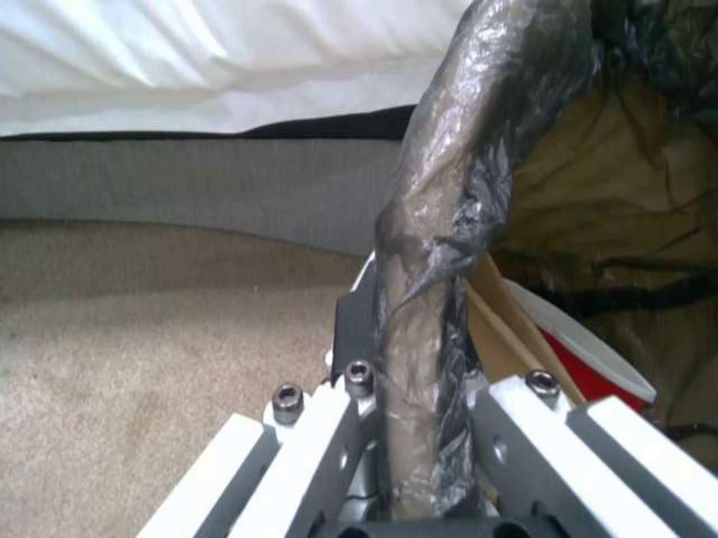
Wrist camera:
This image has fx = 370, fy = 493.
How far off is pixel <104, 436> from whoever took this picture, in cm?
About 43 cm.

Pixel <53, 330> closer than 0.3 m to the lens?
no

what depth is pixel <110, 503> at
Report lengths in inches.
Somewhere near 16 in.

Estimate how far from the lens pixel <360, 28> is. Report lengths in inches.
Looks like 11 in.

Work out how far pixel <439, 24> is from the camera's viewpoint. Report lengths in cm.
I'd say 27 cm.

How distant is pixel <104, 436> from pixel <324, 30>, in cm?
About 42 cm apart.

